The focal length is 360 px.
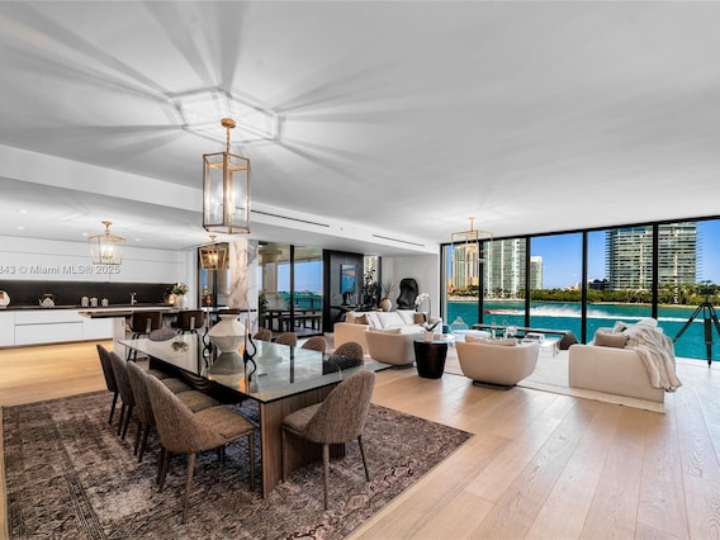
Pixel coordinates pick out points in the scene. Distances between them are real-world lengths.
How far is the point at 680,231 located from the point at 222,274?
10.3 metres

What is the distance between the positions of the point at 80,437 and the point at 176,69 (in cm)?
313

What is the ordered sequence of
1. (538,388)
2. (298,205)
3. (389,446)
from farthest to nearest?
(298,205), (538,388), (389,446)

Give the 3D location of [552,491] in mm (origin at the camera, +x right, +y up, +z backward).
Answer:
(1241, -1428, -2311)

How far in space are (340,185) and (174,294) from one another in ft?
20.6

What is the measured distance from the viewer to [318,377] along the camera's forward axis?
2.53 meters

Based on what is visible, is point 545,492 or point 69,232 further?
point 69,232

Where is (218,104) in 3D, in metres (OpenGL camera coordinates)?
(-1.03, 1.21, -2.63)

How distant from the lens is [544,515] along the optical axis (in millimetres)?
2078

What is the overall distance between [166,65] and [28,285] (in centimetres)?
882

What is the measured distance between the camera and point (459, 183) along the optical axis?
4.63 metres

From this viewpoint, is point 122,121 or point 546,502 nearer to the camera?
point 546,502

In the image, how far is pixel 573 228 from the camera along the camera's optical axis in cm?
782

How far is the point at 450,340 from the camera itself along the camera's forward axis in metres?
5.77

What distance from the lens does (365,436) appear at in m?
3.10

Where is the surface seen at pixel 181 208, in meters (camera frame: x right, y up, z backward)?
(-2.35, 0.81, -4.78)

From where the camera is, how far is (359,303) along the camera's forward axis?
34.0 ft

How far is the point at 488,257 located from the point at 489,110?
7.22m

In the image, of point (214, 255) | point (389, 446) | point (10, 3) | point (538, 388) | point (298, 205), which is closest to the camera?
point (10, 3)

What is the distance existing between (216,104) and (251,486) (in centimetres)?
265

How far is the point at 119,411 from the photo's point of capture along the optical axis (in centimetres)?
382

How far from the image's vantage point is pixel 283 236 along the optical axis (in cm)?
702

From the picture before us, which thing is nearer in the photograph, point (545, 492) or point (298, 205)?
point (545, 492)
